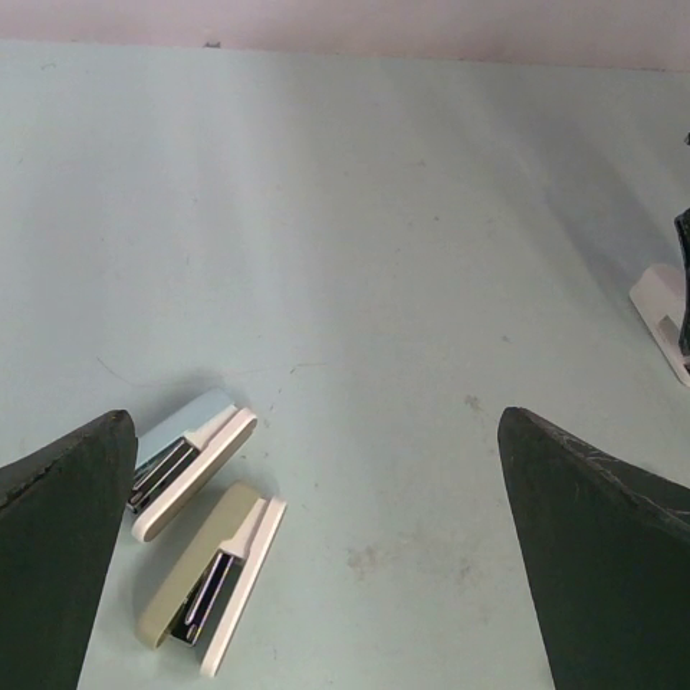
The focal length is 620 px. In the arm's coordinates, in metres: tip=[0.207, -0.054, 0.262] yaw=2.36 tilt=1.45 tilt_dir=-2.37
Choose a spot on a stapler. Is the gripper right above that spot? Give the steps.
Stapler: pixel (230, 545)
Going straight down, the gripper lands at: (256, 609)
Error right in the picture ≈ -0.018 m
Error up in the picture ≈ 0.030 m
Picture right, in the arm's axes = (cos(yaw), sin(yaw)) = (cos(2.36), sin(2.36)) = (-0.710, 0.704)
Picture up, in the arm's axes = (-sin(yaw), cos(yaw)) = (-0.704, -0.710)
Move = error right × picture right + error up × picture up = -0.018 × (-0.710, 0.704) + 0.030 × (-0.704, -0.710) = (-0.008, -0.034) m
Target = tip + move = (0.207, -0.054) + (-0.008, -0.034) = (0.199, -0.088) m
Length of the move = √((-0.008)² + (-0.034)²) = 0.035 m
Lined up (within 0.02 m)? 0.035 ≥ 0.02, so no
